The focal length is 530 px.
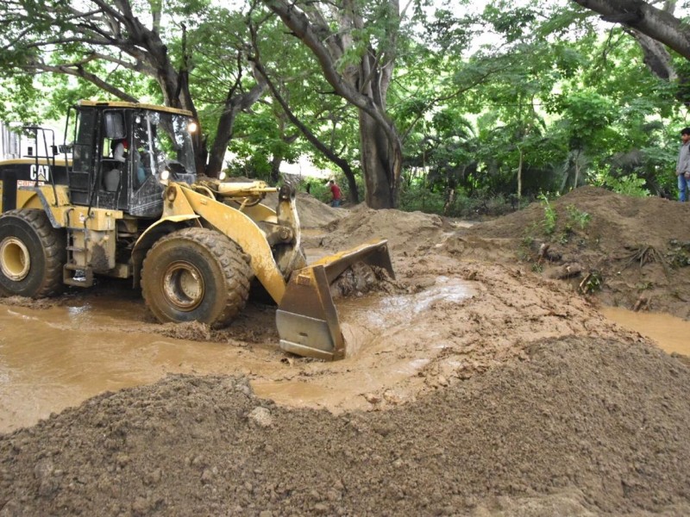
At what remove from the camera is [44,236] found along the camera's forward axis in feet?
21.2

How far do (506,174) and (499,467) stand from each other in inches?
687

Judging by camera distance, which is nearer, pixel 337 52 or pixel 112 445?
pixel 112 445

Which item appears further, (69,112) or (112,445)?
(69,112)

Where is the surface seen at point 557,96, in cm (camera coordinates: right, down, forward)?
(610, -467, 1518)

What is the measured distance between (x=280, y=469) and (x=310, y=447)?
230mm

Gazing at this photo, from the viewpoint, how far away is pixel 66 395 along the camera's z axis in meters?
3.98

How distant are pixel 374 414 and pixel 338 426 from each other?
0.87 feet

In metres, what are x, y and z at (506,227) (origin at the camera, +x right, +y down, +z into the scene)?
(3.12, -0.61, 10.19)

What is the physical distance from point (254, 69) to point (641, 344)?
45.6 feet

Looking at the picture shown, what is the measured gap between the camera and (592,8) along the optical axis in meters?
8.30

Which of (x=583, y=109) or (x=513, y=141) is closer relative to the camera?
(x=583, y=109)

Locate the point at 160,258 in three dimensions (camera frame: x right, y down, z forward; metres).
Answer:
(-1.92, 0.00, 5.50)

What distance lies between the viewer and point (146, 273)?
18.4 ft

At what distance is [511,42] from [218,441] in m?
12.6

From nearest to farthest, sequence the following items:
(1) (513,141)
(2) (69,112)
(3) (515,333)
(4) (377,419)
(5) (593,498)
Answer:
(5) (593,498), (4) (377,419), (3) (515,333), (2) (69,112), (1) (513,141)

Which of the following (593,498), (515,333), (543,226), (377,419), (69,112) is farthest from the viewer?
(543,226)

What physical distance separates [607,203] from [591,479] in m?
7.60

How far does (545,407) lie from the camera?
11.1 ft

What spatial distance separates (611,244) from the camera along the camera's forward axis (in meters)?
8.41

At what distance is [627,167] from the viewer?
624 inches

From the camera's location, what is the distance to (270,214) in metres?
6.64

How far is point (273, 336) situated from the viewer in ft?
18.2
